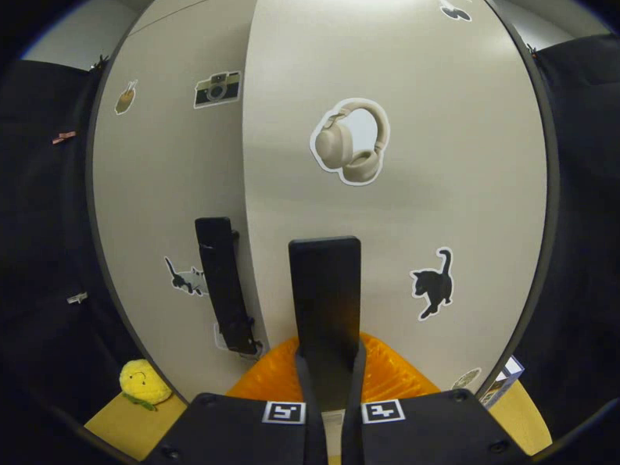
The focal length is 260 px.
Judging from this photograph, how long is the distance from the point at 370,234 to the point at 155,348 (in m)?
0.350

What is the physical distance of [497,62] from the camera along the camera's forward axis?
9.3 cm

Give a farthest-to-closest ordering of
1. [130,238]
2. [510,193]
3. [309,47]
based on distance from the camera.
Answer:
[130,238] → [510,193] → [309,47]

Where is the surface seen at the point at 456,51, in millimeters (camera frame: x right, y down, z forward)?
(87, -126, 93)

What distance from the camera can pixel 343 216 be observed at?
122mm

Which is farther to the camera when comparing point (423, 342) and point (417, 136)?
point (423, 342)

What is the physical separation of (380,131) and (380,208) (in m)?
0.044

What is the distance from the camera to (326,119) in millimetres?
107

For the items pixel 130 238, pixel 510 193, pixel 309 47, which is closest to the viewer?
pixel 309 47

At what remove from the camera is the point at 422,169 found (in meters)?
0.117

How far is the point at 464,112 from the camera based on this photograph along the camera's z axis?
10.7 centimetres

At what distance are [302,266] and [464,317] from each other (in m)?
0.132

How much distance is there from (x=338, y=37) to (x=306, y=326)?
164mm

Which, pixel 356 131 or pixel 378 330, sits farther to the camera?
pixel 378 330

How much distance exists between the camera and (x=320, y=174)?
0.115m

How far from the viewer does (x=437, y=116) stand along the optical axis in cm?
10.8

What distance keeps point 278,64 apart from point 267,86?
0.015 m

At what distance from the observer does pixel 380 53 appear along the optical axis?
0.095 m

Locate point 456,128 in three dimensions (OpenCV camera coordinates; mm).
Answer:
(81, -65, 110)

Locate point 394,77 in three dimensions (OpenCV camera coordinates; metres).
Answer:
(0.042, -0.091, 0.101)

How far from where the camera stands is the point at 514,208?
4.90 inches

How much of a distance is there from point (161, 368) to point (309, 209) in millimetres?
386

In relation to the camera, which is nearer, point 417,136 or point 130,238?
point 417,136
